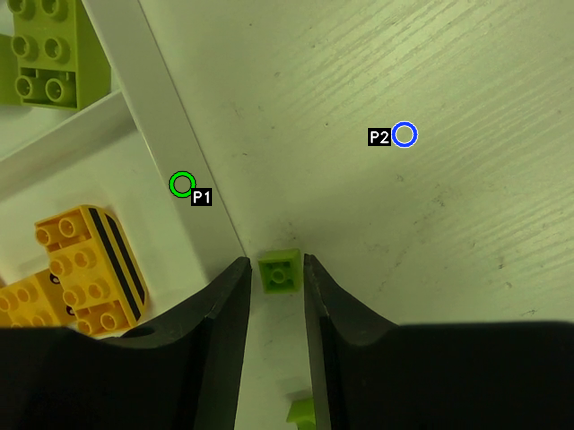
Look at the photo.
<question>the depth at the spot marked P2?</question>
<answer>5.4 inches</answer>
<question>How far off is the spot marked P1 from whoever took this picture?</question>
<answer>5.6 inches</answer>
